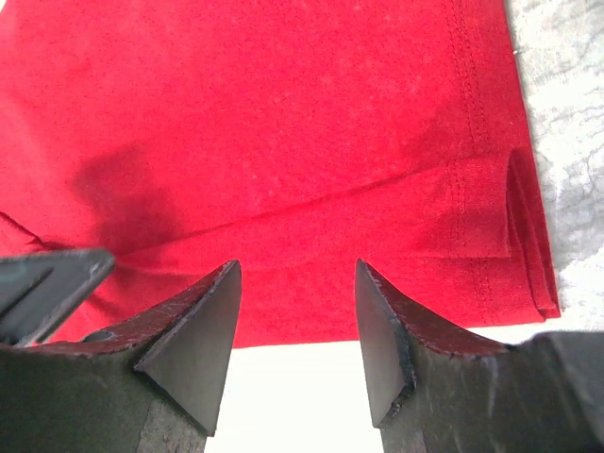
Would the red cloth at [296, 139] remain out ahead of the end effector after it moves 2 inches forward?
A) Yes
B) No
A)
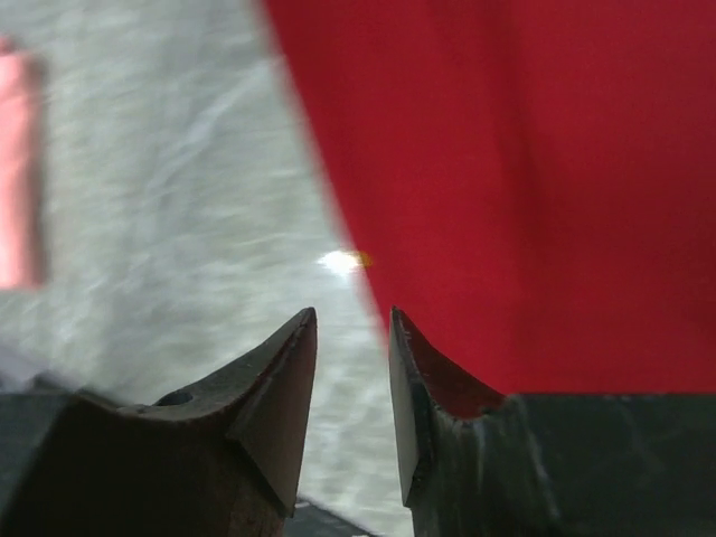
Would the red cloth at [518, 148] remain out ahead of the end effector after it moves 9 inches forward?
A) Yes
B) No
B)
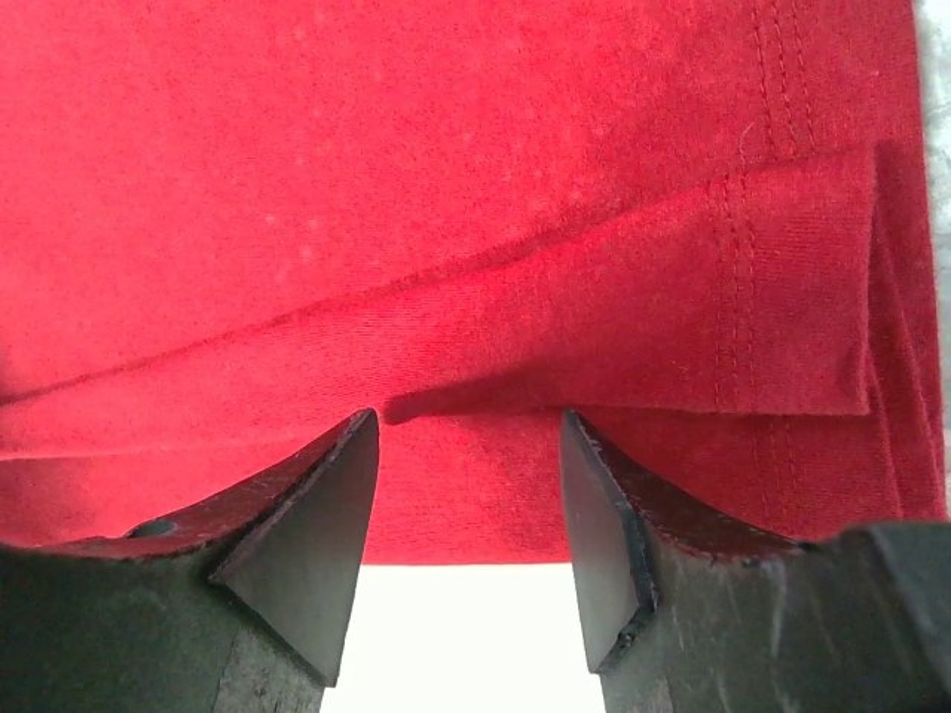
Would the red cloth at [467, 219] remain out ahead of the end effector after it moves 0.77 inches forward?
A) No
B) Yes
B)
